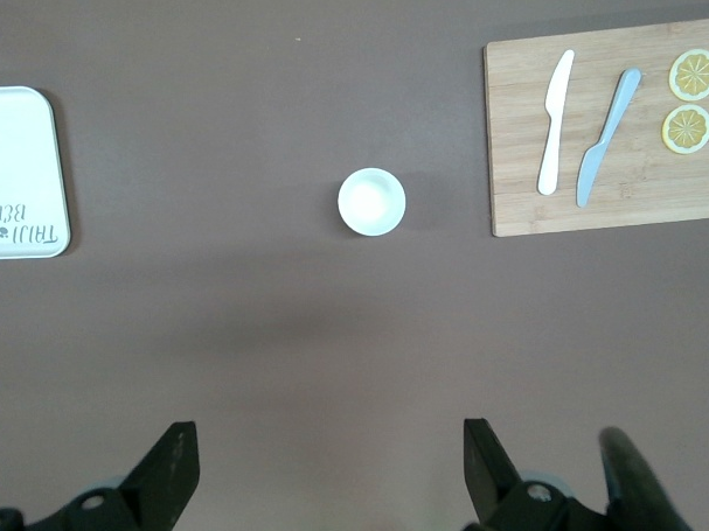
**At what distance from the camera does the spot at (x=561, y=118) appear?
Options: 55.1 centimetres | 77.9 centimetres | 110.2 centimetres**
55.1 centimetres

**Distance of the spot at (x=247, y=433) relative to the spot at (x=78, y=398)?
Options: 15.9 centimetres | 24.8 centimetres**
24.8 centimetres

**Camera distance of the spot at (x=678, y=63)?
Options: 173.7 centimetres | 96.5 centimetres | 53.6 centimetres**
53.6 centimetres

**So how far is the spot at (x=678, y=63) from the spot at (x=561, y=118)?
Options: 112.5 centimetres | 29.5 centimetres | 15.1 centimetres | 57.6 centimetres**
15.1 centimetres

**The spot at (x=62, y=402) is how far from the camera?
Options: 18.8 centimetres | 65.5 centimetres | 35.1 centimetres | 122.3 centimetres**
65.5 centimetres

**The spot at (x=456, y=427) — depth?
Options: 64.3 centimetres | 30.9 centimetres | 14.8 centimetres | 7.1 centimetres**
64.3 centimetres

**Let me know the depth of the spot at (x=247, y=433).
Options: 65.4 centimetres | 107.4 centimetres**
65.4 centimetres

